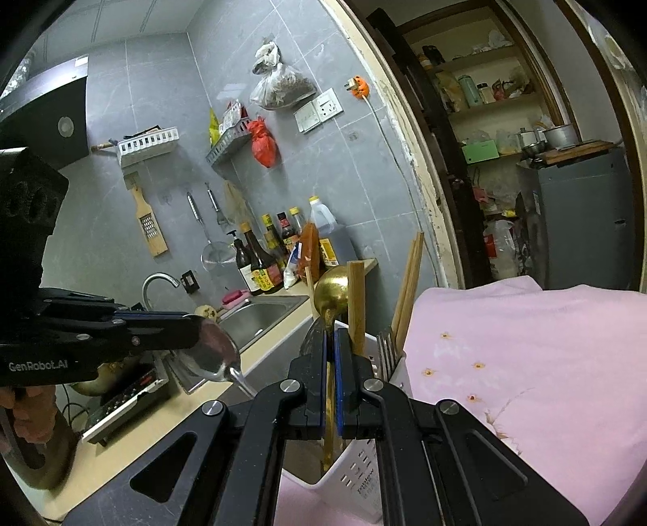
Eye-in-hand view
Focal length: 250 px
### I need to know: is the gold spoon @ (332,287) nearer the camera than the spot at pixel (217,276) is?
yes

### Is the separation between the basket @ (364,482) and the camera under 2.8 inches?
no

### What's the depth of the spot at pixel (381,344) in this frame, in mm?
148 millimeters

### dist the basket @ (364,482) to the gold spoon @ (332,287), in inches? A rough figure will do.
5 inches

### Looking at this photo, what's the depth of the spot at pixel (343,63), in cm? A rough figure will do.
52 centimeters

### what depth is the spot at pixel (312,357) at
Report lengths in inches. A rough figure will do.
4 inches

